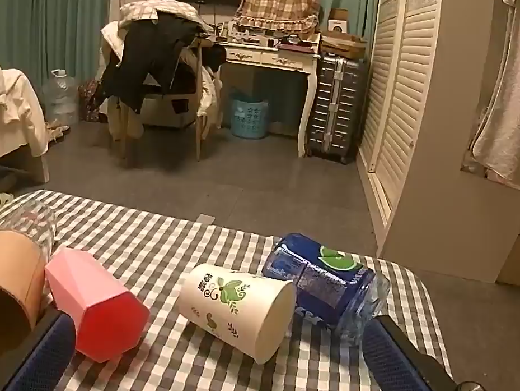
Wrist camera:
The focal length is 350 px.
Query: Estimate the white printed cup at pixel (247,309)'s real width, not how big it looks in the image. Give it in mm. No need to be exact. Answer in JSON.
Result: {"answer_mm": 57}
